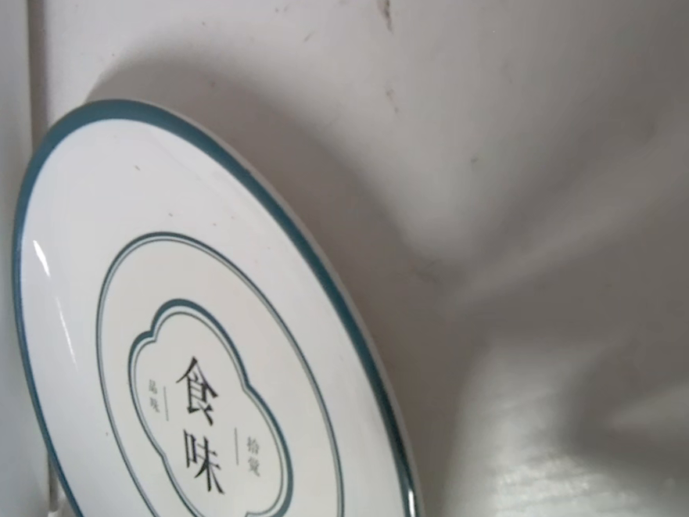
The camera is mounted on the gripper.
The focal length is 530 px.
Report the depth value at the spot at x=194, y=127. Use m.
0.121m
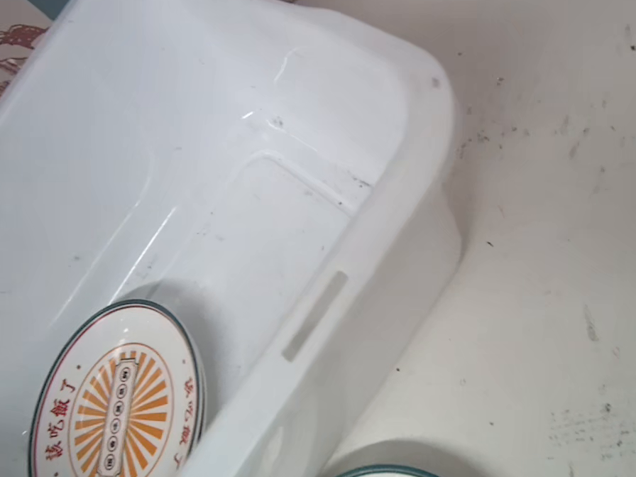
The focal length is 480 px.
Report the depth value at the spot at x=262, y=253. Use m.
0.406m
